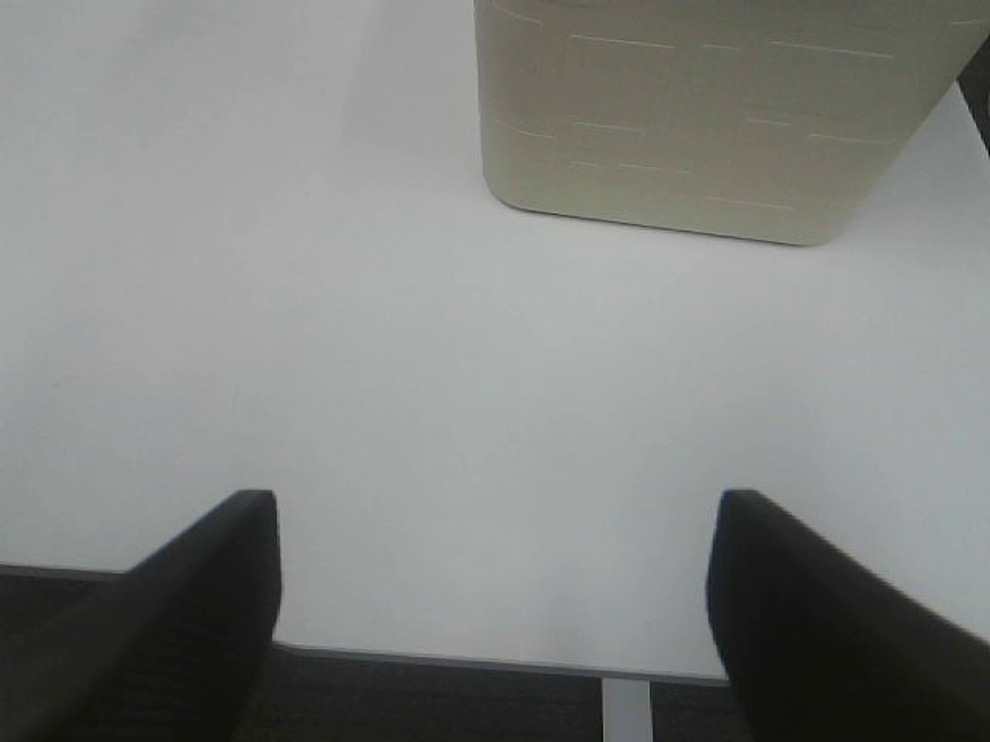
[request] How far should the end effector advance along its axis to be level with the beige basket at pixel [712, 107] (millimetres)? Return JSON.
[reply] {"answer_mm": 250}
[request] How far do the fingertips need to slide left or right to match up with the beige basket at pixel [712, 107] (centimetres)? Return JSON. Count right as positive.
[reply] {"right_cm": 10.0}
